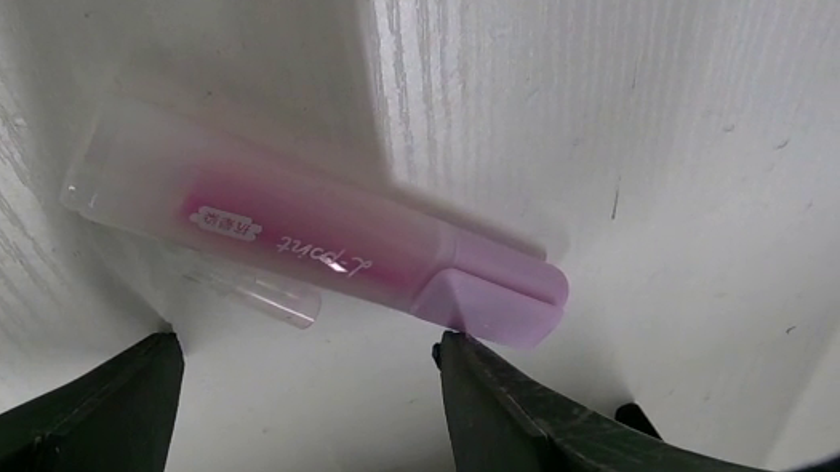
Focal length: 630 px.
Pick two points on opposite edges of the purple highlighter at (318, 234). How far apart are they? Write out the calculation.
Physical size ~ 2.1 cm
Edges: (304, 278), (336, 181)
Apparent size = sqrt((336 - 304)**2 + (278 - 181)**2) = 102 px
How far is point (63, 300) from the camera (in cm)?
13.3
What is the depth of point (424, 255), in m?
0.132
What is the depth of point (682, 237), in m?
0.168
